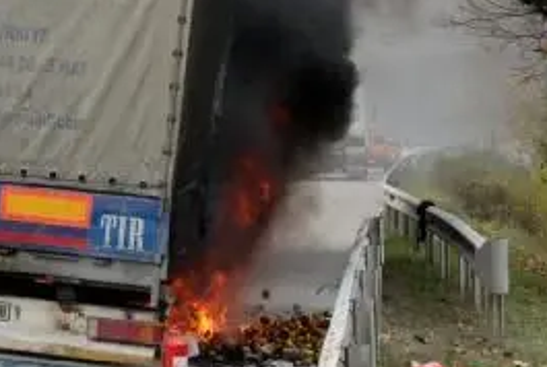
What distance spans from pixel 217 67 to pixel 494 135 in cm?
1530

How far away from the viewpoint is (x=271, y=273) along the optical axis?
13.8 m

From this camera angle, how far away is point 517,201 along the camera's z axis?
24.1 m

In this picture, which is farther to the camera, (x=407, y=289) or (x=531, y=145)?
(x=531, y=145)

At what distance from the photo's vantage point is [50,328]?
7743mm

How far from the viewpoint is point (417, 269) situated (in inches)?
599

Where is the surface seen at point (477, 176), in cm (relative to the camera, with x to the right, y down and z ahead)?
(411, -15, 2693)

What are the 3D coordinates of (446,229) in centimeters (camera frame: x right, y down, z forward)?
(181, 49, 1391)

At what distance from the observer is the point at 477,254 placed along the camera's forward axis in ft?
36.8

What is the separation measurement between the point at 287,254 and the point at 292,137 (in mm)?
2171

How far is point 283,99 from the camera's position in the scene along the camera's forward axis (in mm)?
12475

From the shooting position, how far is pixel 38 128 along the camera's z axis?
7.51 m

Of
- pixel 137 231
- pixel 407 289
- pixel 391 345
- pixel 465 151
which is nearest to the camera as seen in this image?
pixel 137 231

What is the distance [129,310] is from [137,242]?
0.49 meters

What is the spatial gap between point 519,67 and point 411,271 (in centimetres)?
355

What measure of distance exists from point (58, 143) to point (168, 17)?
97 centimetres

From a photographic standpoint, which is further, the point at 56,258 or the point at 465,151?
the point at 465,151

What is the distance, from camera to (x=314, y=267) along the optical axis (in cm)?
1527

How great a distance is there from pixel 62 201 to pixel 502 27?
30.4 feet

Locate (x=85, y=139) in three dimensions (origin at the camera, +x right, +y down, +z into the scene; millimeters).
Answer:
(-1086, -257, 7506)

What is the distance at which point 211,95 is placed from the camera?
9.14 metres

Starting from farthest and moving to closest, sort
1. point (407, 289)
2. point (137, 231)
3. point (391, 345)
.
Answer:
point (407, 289)
point (391, 345)
point (137, 231)

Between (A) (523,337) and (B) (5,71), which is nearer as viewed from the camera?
(B) (5,71)
